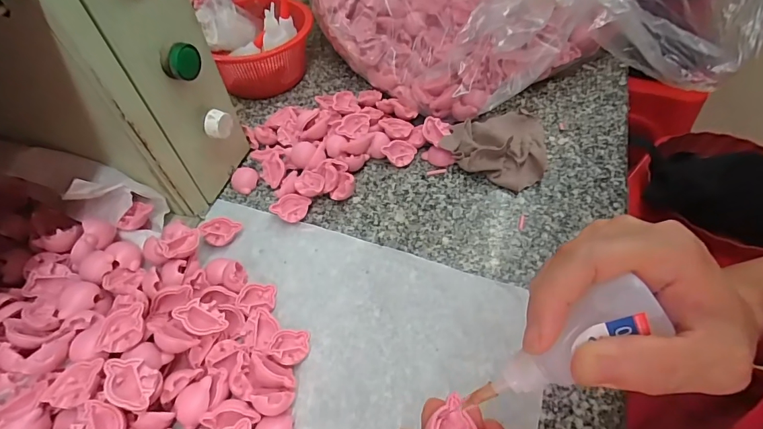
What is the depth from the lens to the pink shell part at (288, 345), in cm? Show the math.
Edge pixels: (268, 349), (309, 349)
Real size across the view ≈ 3.2 cm
Size in pixels = 309 − 268 = 41 px
Focal length ≈ 410 px
Distance = focal length × real size / size in pixels = 410 × 3.2 / 41 = 32.0 cm
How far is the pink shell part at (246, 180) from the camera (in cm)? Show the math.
Edge pixels: (230, 179), (258, 179)
Real size across the view ≈ 2.9 cm
Size in pixels = 258 − 230 = 28 px
Distance = focal length × real size / size in pixels = 410 × 2.9 / 28 = 42.5 cm
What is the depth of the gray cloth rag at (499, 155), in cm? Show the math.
Edge pixels: (439, 145), (545, 145)
Real size across the view ≈ 11.2 cm
Size in pixels = 545 − 439 = 106 px
Distance = focal length × real size / size in pixels = 410 × 11.2 / 106 = 43.3 cm
